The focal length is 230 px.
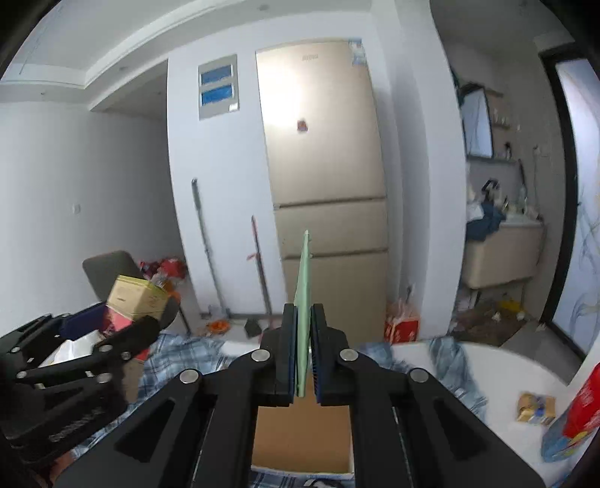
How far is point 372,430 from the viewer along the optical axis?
0.044 meters

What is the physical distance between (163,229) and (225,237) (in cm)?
202.0

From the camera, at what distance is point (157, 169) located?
2816 millimetres

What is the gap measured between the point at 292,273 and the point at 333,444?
90.9 centimetres

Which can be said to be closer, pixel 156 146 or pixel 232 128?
pixel 232 128

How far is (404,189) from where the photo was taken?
1378 millimetres

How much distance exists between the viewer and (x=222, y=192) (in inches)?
61.34

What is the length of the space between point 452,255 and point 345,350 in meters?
1.301

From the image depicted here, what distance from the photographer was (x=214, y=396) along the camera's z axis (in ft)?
0.202

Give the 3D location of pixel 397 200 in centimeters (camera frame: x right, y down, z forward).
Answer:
(67.4, -34.2, 144.9)

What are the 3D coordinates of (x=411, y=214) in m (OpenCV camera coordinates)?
(0.702, -0.227, 1.311)

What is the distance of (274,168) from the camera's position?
985mm

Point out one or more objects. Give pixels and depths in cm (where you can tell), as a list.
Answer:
- open cardboard box (304, 439): 25.3 cm
- small yellow packet (534, 407)
- blue plaid cloth (180, 357): 41.5 cm
- thin green sheet (303, 293)

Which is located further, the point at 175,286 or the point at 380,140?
the point at 175,286

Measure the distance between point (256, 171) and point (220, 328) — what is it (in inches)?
48.96

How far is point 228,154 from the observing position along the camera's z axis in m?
1.467

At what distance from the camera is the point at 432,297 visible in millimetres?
1175

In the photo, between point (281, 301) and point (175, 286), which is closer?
point (281, 301)
